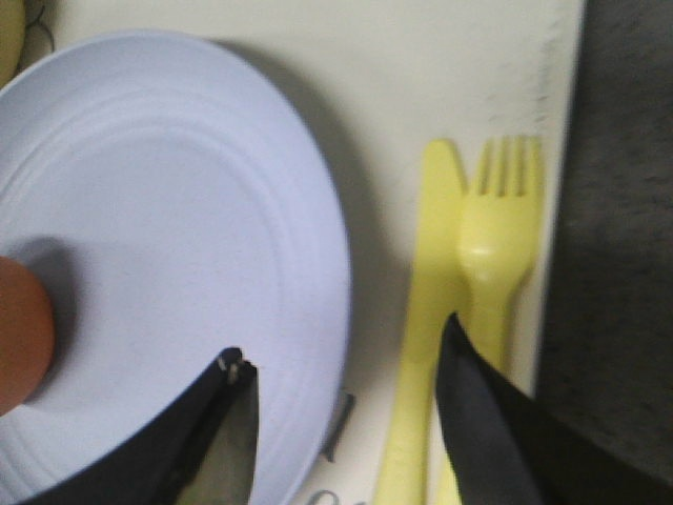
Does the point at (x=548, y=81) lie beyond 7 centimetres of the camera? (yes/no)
Yes.
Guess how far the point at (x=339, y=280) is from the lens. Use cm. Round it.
18 centimetres.
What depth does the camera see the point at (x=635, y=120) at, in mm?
173 millimetres.
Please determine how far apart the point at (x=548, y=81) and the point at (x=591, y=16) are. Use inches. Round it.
1 inch.
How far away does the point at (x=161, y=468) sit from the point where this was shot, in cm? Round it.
7 centimetres.
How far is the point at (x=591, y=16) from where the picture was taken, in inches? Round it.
7 inches.
